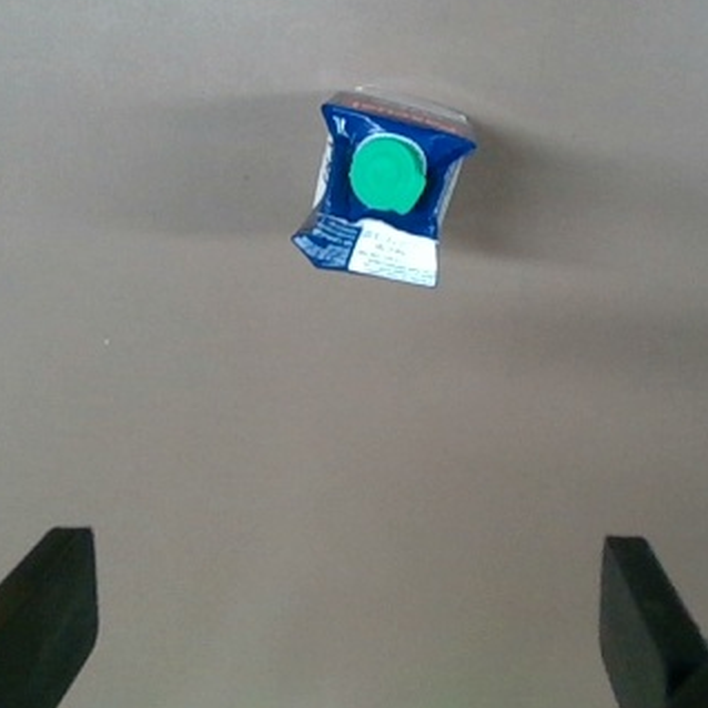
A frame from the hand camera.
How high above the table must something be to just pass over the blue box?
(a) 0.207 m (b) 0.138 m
a
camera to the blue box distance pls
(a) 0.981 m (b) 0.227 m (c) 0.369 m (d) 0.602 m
c
